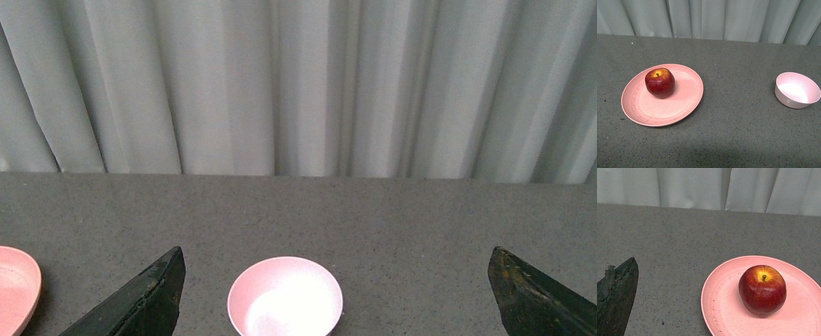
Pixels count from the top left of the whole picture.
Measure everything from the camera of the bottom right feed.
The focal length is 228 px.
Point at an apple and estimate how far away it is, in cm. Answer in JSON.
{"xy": [762, 291], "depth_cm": 35.2}
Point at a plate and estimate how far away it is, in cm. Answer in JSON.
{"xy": [800, 322], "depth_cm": 38.2}
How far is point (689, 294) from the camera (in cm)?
42.6
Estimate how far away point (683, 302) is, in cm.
41.1
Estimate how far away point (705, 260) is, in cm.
51.0
